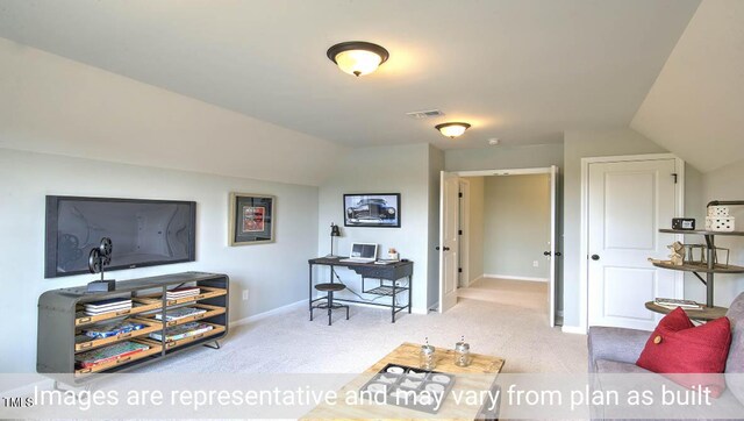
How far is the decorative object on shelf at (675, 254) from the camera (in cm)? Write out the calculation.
Endpoints: (675, 240), (677, 265)
True span ≈ 19.9 cm
Span in pixels = √((677 − 675)² + (265 − 240)²) = 25 px
Focal length ≈ 400 px
Distance = focal length × true span ÷ span in pixels = 400 × 19.9 ÷ 25 = 318.4 cm
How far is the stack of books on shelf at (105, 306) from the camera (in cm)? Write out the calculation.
Endpoints: (84, 310), (132, 302)
True span ≈ 37.1 cm
Span in pixels = √((132 − 84)² + (310 − 302)²) = 49 px
Distance = focal length × true span ÷ span in pixels = 400 × 37.1 ÷ 49 = 302.9 cm
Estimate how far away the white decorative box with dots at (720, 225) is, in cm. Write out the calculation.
Endpoints: (705, 224), (735, 224)
True span ≈ 21.2 cm
Span in pixels = 735 − 705 = 30 px
Distance = focal length × true span ÷ span in pixels = 400 × 21.2 ÷ 30 = 282.7 cm
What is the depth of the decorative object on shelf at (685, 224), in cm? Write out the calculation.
Endpoints: (671, 224), (695, 224)
True span ≈ 19.3 cm
Span in pixels = 695 − 671 = 24 px
Distance = focal length × true span ÷ span in pixels = 400 × 19.3 ÷ 24 = 321.7 cm
